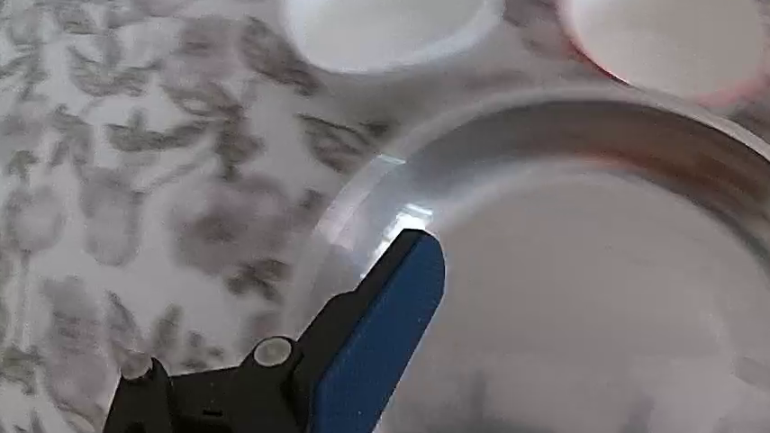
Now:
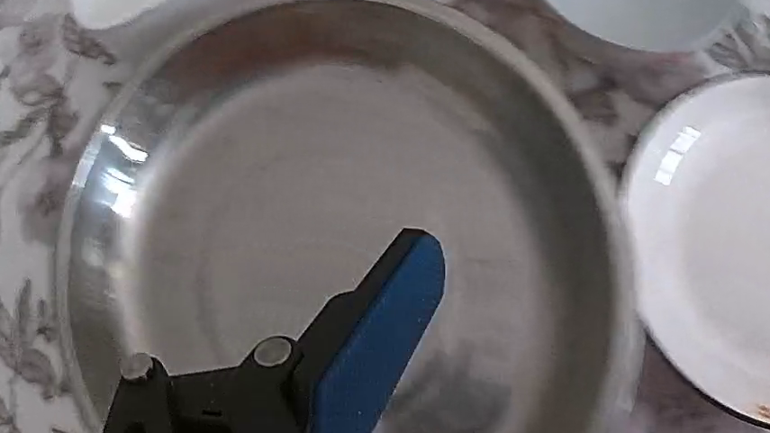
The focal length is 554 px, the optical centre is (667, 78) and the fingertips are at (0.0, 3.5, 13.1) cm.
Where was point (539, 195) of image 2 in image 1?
out of view
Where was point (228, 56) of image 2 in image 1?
[510, 137]
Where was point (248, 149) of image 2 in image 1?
[512, 232]
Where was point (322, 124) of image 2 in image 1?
[605, 222]
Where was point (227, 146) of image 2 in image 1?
[488, 225]
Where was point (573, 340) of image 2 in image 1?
out of view
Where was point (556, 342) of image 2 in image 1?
out of view
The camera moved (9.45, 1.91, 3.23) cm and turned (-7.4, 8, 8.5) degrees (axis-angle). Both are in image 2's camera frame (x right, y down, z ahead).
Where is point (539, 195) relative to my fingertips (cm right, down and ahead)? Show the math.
Match in image 1: out of view, so can't triangulate
Depth by eye ≈ 20.7 cm
Right of the camera ≈ -4.9 cm
Down from the camera ≈ 4.5 cm
From the fingertips = (right, down, depth) − fingertips = (-4.9, 4.5, 20.7) − (0.0, 3.5, 13.1) = (-4.9, 1.0, 7.6) cm
Is that point where the fingertips would close? no
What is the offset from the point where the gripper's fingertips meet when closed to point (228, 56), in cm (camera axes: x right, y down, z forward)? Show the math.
Match in image 1: (510, 137)
Lens distortion: too large to triangulate
Depth by eye ≈ 18.2 cm
Right of the camera ≈ -18.8 cm
Down from the camera ≈ -1.0 cm
From the fingertips = (right, down, depth) − fingertips = (-18.8, -1.0, 18.2) − (0.0, 3.5, 13.1) = (-18.8, -4.5, 5.1) cm
Is that point where the fingertips would close? no
